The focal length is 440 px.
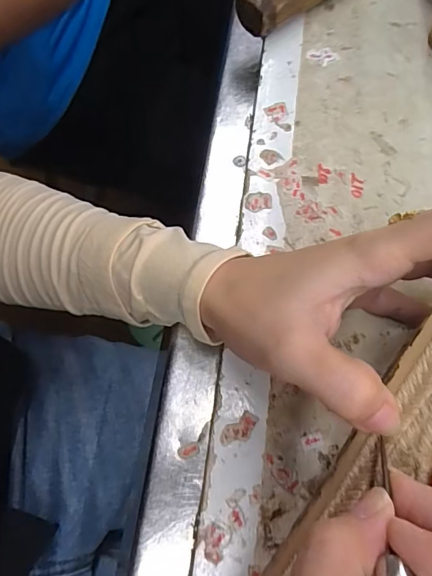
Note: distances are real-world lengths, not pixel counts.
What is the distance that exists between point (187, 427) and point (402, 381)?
12.3 centimetres

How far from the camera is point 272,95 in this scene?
0.964 feet

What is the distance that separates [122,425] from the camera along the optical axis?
38.4 centimetres

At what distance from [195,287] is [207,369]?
0.230 ft

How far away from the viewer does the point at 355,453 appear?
6.77 inches

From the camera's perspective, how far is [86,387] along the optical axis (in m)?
0.39

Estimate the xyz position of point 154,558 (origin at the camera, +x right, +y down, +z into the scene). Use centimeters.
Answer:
(-6.1, 28.9, 47.6)

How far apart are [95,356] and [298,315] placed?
301 mm

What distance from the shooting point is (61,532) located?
34.3cm

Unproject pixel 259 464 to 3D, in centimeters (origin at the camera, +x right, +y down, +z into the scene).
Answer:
(2.3, 8.8, 21.6)

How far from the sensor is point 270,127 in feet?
0.94

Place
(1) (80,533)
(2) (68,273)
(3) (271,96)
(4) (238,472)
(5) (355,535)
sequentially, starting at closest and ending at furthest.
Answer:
(5) (355,535) < (4) (238,472) < (2) (68,273) < (3) (271,96) < (1) (80,533)

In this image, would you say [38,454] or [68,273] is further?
[38,454]

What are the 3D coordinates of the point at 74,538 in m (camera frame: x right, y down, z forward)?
(-0.105, 0.191, 0.346)

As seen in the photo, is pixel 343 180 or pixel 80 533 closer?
pixel 343 180

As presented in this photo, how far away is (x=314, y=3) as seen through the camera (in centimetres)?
31.2

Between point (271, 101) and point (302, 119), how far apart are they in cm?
2.5

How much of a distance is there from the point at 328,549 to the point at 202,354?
14.2cm

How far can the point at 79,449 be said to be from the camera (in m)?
0.37

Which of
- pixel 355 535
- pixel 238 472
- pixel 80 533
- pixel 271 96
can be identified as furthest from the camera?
pixel 80 533

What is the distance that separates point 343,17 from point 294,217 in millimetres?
179

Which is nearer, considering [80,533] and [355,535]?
[355,535]

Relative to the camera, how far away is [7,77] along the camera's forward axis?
474mm
